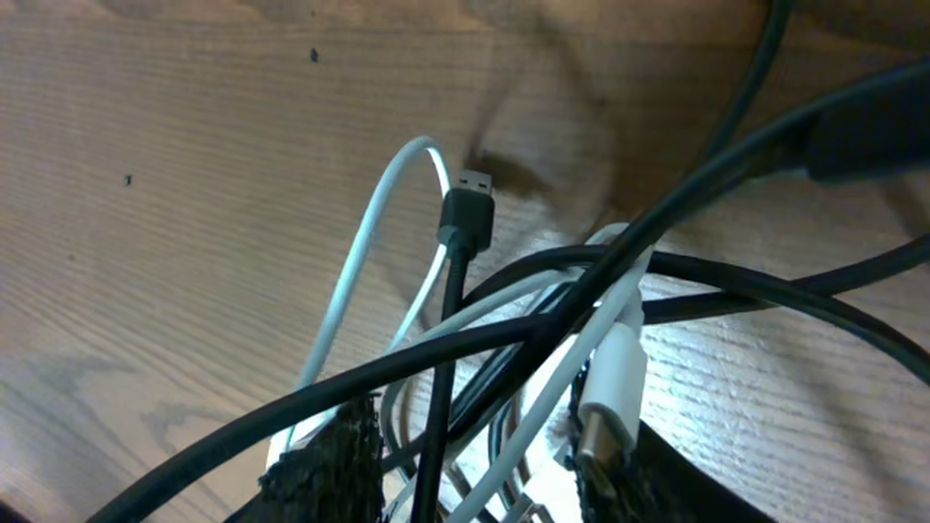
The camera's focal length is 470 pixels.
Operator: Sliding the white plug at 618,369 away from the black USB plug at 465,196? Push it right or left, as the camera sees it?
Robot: Right.
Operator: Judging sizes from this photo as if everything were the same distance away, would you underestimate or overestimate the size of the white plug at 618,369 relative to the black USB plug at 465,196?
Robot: Overestimate.
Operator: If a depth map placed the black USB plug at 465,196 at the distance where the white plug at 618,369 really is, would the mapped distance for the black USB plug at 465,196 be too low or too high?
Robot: Too low.
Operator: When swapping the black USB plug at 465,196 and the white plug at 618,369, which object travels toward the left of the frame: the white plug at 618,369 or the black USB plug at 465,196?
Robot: The white plug.
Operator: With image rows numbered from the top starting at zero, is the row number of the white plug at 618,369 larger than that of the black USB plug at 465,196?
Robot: Yes.
